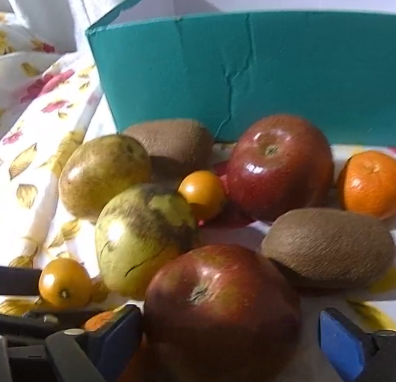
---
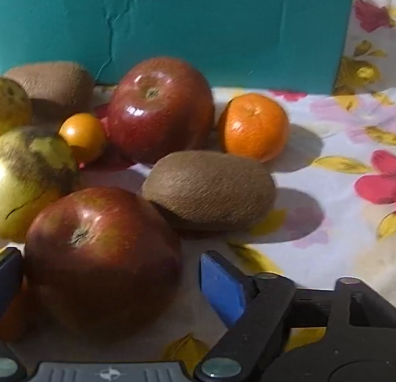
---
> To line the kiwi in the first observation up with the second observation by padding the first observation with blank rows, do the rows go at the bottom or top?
bottom
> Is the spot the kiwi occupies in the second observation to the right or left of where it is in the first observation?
left
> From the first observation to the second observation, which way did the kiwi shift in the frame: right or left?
left
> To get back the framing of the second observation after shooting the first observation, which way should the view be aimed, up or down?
down
